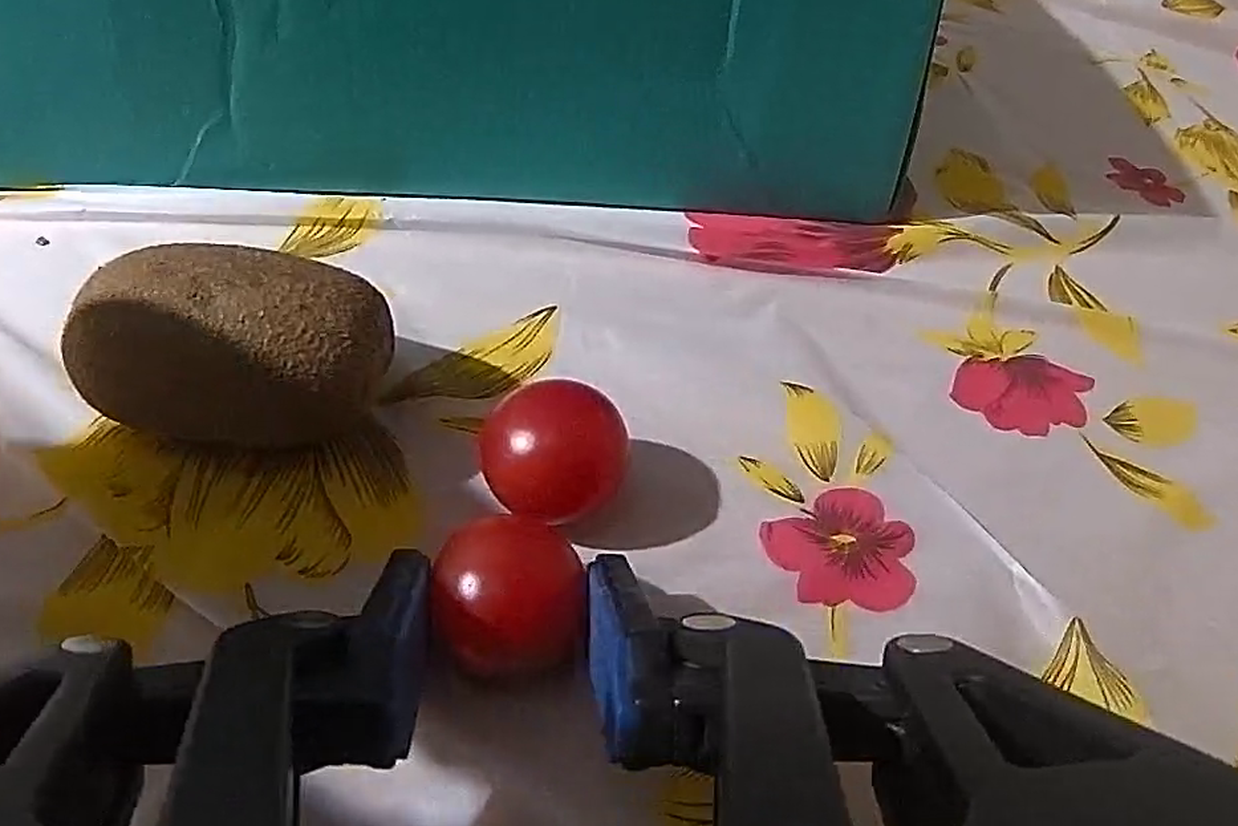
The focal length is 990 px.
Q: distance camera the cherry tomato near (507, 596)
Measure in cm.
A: ~13.2cm
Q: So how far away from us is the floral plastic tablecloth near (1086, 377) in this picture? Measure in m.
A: ~0.213m
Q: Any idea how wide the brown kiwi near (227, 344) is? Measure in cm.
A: ~4.0cm
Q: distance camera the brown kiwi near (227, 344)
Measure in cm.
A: ~17.4cm
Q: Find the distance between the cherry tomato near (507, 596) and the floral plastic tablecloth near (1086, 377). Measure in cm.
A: ~16.6cm
